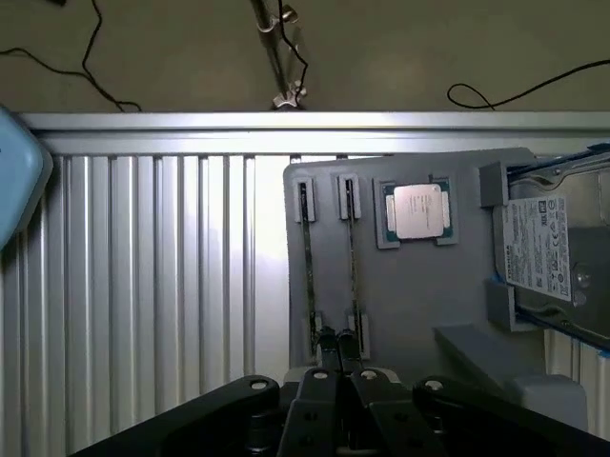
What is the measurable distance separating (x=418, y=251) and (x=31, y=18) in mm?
1441

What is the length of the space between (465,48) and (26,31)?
1.357 m

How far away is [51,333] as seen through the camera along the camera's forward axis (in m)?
0.326

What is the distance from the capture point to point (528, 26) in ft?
3.672

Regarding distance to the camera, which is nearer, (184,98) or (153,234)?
(153,234)

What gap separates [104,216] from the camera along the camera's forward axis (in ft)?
1.058

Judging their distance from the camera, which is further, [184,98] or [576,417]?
[184,98]

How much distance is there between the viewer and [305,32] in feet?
3.713

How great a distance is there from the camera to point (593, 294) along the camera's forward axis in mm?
193

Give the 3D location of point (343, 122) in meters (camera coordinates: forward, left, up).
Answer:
(0.315, -0.033, 0.093)

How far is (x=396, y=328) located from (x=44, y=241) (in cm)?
31.2

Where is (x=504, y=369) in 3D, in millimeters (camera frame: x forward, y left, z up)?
(202, -109, -74)

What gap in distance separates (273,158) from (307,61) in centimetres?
93.5

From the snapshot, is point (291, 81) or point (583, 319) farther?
point (291, 81)

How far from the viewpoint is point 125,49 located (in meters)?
1.151

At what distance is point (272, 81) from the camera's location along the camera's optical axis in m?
1.146

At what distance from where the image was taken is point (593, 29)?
1113 millimetres

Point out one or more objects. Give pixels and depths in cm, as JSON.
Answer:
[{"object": "white label", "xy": [542, 249], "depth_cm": 23.3}, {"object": "square silver processor", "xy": [416, 210], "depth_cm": 29.4}]
